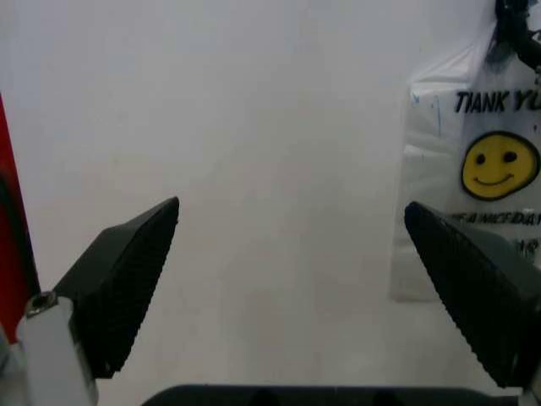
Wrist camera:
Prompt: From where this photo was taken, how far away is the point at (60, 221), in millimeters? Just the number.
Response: 474

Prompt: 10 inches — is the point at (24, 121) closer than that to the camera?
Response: No

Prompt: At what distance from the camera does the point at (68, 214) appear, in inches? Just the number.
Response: 18.5

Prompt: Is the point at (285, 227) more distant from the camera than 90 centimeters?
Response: No

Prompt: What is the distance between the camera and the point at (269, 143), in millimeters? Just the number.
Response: 454

